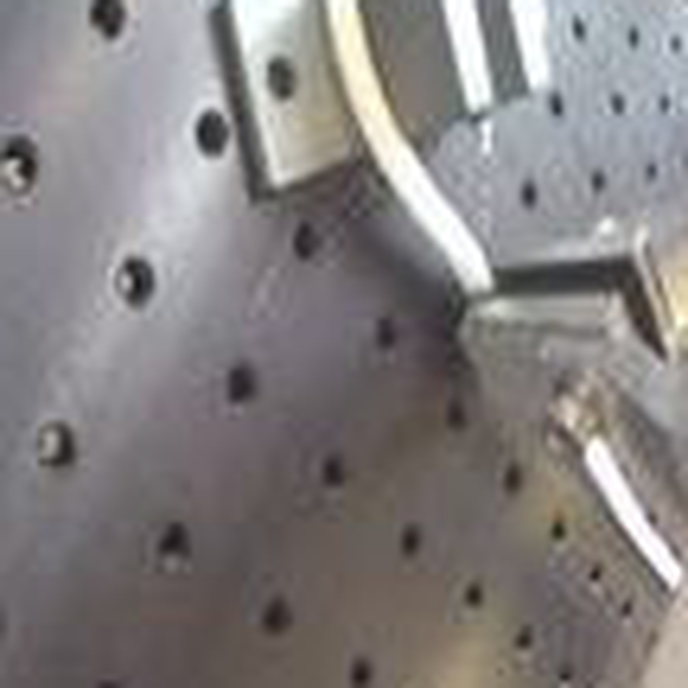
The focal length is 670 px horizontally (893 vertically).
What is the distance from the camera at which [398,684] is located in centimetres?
14.9

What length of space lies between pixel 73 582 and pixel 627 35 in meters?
0.204

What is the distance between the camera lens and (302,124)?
12.7 centimetres

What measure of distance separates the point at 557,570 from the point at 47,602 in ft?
0.456

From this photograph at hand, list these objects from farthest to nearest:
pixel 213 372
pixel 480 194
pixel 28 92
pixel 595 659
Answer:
pixel 595 659
pixel 480 194
pixel 213 372
pixel 28 92

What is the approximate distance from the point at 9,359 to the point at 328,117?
7.0 centimetres

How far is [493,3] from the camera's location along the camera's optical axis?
125 mm

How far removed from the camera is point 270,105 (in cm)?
12.3

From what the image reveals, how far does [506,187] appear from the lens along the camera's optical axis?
16.7cm

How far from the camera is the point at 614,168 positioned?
0.647 feet

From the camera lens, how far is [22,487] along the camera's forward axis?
0.330ft

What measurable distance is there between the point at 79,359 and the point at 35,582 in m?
0.030

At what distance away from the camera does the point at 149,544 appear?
114mm

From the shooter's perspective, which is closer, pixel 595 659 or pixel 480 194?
pixel 480 194

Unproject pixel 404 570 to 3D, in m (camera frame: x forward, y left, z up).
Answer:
(0.149, -0.014, -0.039)

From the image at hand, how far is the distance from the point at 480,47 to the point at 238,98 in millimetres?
49

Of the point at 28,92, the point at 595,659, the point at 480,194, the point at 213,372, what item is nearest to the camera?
the point at 28,92

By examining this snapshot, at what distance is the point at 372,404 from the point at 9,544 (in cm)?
7.6

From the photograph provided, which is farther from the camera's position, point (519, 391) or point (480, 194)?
point (480, 194)

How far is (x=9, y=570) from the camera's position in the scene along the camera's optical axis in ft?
0.326

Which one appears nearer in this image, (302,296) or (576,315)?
(576,315)

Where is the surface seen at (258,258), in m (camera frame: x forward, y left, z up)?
(0.126, 0.016, 0.012)

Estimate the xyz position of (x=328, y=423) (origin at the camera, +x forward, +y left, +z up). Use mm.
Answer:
(136, 3, -12)
